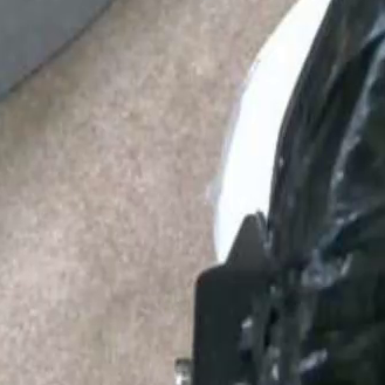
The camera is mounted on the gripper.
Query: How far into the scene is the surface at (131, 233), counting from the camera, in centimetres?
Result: Approx. 40.3 centimetres.
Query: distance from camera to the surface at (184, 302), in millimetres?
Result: Approx. 379 millimetres.
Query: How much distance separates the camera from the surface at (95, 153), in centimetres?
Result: Approx. 43.2 centimetres.
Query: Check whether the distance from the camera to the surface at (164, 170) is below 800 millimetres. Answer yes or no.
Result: Yes.
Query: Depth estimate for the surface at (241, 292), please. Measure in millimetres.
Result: Approx. 144 millimetres.
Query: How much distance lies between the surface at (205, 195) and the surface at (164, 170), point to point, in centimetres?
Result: Approx. 3.4 centimetres.
